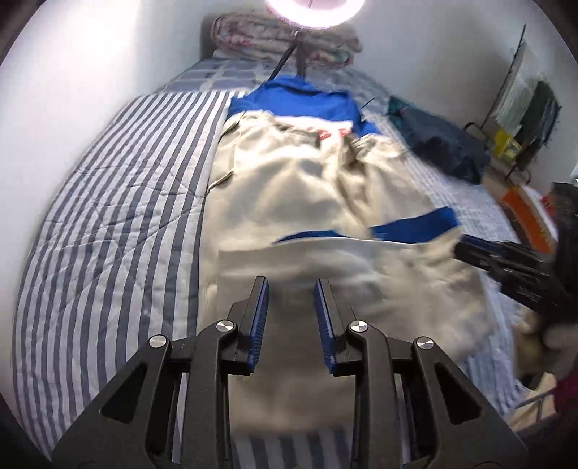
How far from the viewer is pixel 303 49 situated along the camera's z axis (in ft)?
1.524

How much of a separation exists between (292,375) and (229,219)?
0.151 m

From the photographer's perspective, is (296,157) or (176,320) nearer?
(176,320)

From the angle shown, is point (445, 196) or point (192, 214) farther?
point (445, 196)

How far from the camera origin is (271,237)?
0.205 meters

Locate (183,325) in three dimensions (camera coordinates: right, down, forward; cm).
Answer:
(-9.2, 8.5, 16.1)

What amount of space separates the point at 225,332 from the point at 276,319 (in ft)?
0.224

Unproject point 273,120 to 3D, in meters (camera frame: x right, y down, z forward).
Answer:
(-0.026, -0.168, 0.319)

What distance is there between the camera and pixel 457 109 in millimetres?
1541

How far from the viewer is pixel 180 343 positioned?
0.068m

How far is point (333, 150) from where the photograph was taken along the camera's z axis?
1.105ft

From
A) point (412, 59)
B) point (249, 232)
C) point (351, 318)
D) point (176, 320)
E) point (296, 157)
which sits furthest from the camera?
point (412, 59)

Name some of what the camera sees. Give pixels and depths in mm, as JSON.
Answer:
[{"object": "striped bed", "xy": [108, 217], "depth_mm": 204}, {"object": "cream-and-blue jacket", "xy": [307, 188], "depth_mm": 234}]

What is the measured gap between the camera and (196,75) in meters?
0.640

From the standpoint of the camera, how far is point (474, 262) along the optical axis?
162mm

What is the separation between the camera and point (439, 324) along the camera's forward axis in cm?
17.3

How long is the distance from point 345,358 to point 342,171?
27.3 cm

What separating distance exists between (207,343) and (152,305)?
142mm
